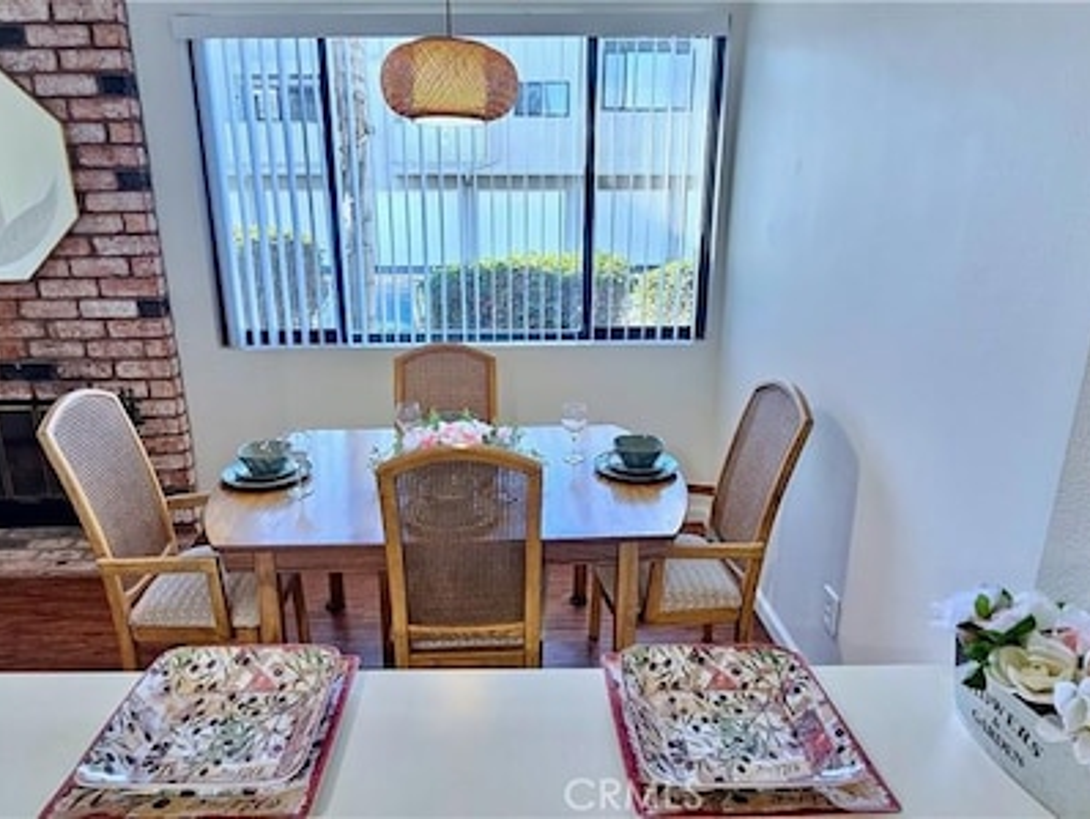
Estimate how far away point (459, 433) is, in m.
2.145
